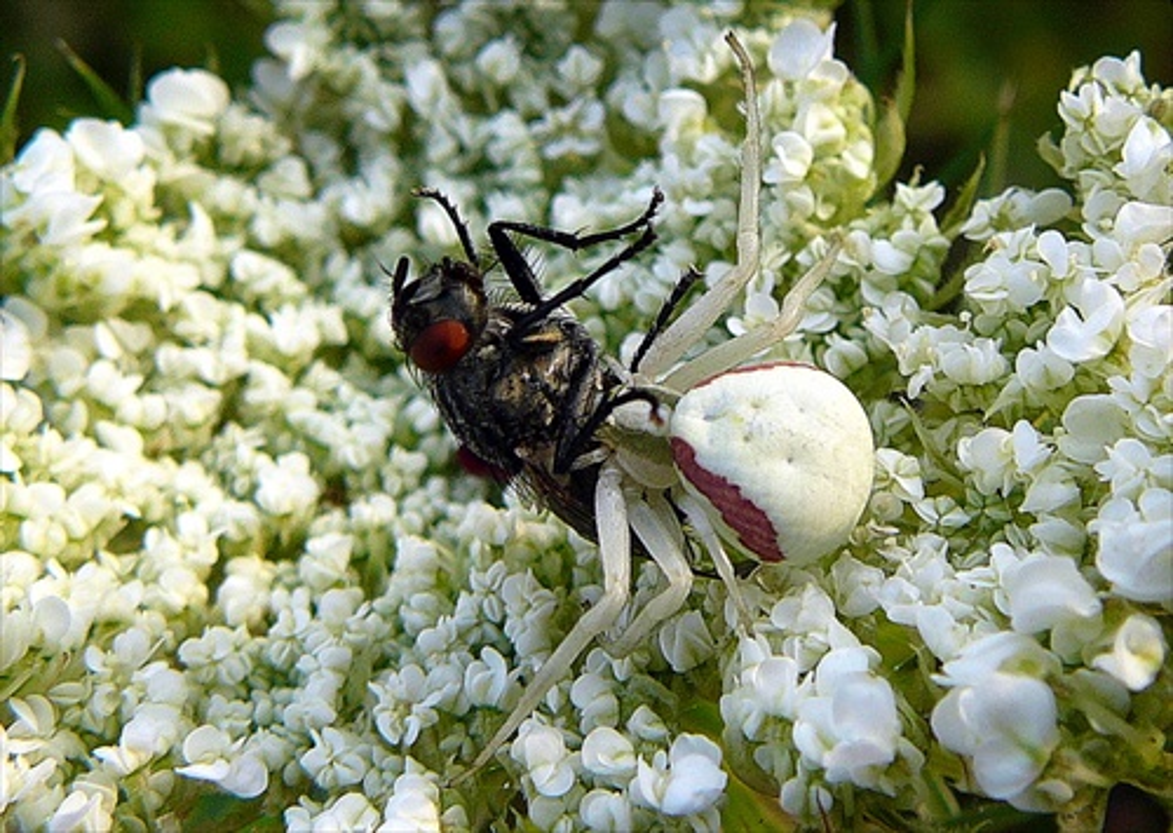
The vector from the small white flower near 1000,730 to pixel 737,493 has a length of 1.0 centimeters.
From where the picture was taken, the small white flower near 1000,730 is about 5.1 centimeters away.
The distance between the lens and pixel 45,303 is 7.1 centimeters.
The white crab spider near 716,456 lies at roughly 5.8 centimeters from the camera.
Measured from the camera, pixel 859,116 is 6.7 centimeters away.
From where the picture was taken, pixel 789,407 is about 5.7 centimeters away.
